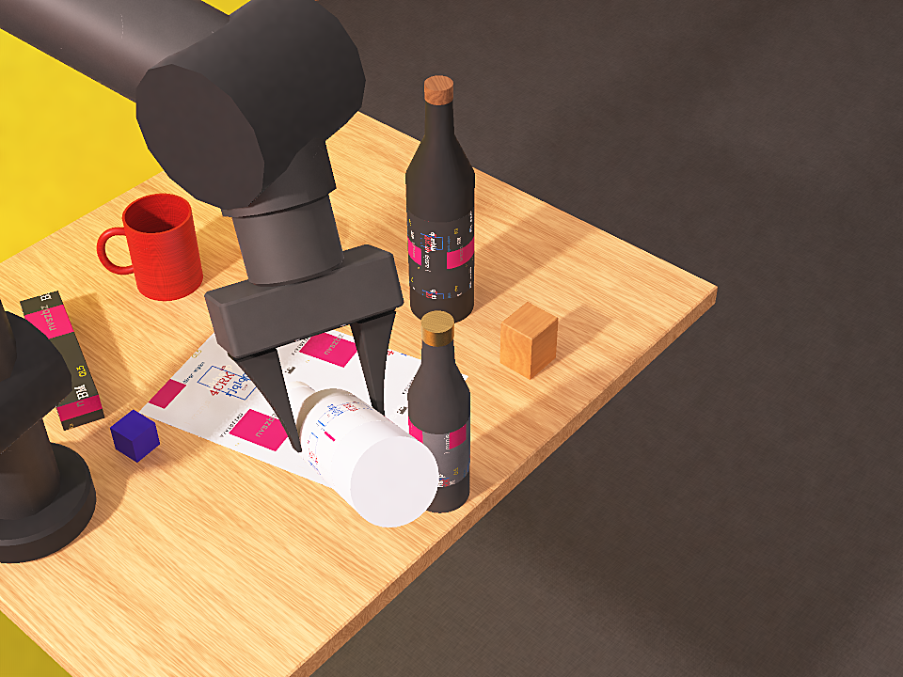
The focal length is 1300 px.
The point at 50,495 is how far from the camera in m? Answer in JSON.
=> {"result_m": 1.26}
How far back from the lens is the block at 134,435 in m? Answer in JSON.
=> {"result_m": 1.34}
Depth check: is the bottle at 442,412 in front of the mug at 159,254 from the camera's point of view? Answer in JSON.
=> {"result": true}
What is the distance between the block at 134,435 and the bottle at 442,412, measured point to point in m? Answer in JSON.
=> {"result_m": 0.35}
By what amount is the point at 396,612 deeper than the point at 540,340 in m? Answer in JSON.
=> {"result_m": 0.85}
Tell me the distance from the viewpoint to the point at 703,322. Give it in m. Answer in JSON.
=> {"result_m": 2.83}
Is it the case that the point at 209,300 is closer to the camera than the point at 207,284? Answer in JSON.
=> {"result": true}
